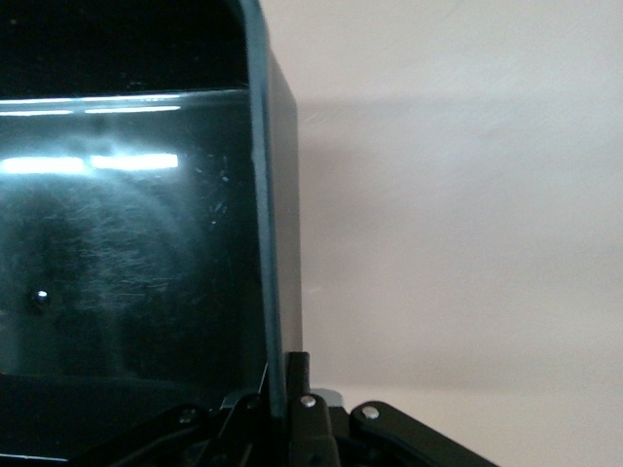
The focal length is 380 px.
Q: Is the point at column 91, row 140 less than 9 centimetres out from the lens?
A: No
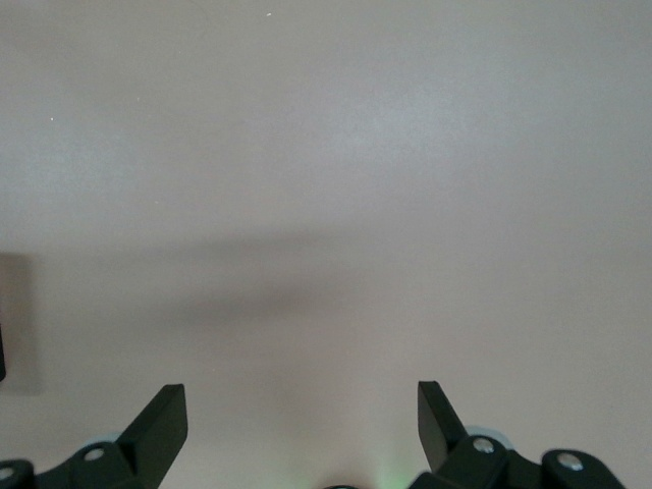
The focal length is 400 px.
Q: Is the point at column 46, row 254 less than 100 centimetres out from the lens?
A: Yes
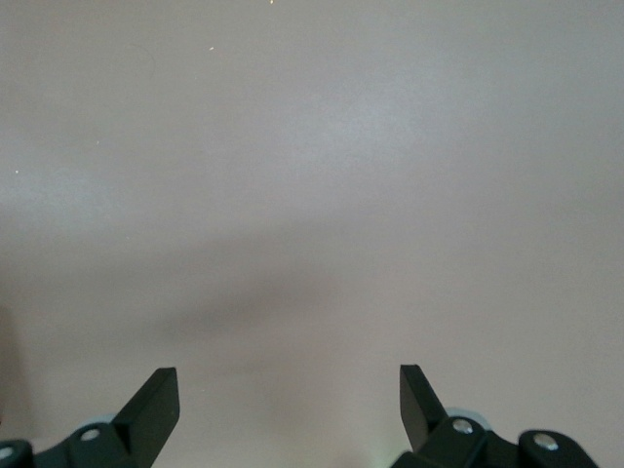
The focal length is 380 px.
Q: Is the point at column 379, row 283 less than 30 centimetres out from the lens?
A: No
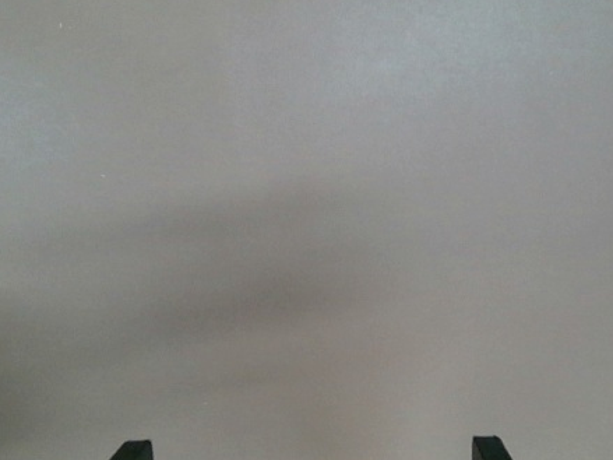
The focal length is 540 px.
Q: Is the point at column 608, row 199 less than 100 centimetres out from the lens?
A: Yes
